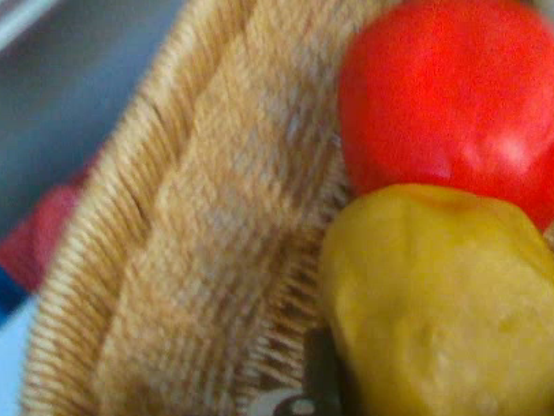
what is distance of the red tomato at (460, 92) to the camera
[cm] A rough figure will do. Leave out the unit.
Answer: 22
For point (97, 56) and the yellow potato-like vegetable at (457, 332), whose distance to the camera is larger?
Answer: point (97, 56)
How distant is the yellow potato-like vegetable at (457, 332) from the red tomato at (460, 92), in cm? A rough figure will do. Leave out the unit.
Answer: 9
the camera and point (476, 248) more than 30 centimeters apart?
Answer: nope
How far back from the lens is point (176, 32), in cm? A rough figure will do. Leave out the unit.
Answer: 22
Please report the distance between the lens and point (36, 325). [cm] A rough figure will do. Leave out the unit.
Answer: 20
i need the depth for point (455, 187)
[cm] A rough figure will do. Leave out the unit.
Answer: 22
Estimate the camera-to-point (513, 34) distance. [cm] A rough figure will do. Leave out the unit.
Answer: 23
